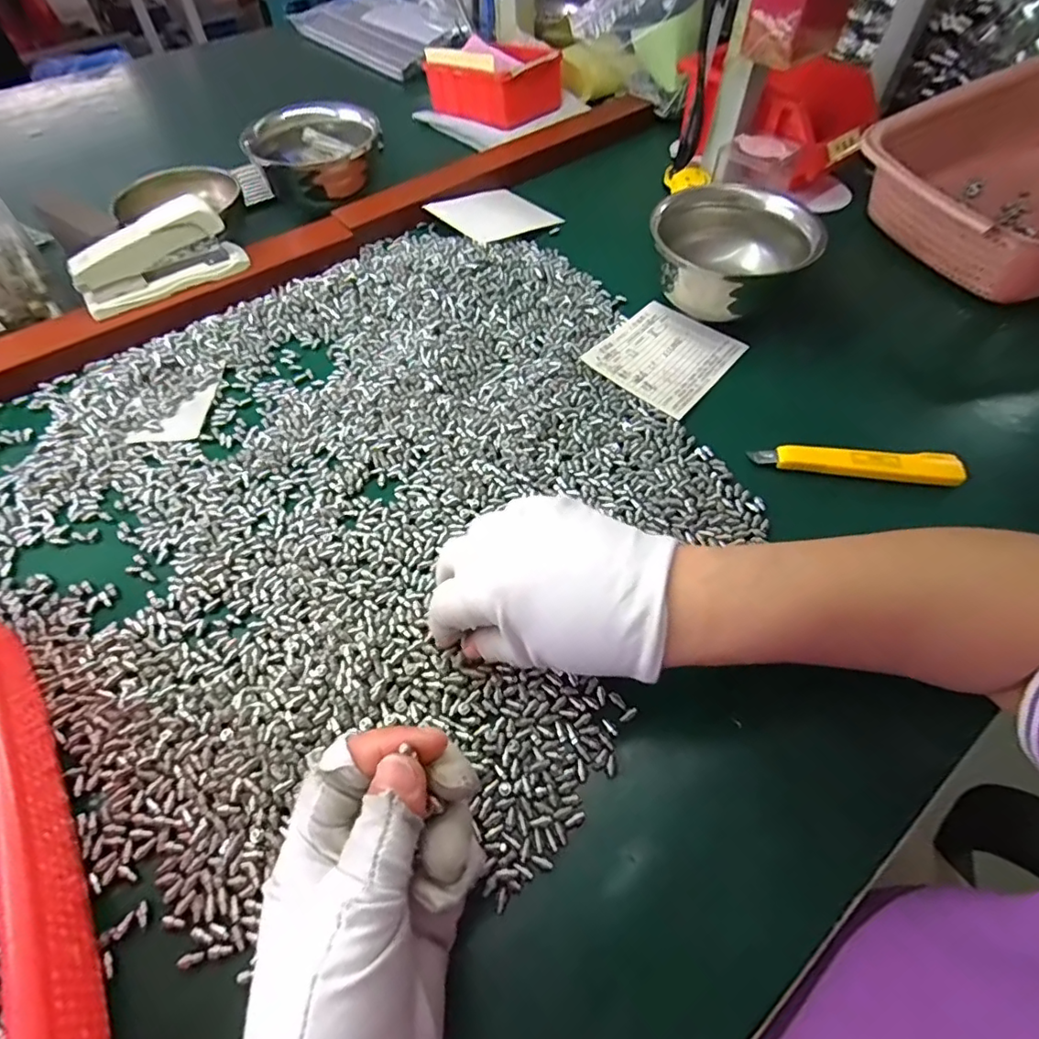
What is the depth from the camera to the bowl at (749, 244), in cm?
44.4
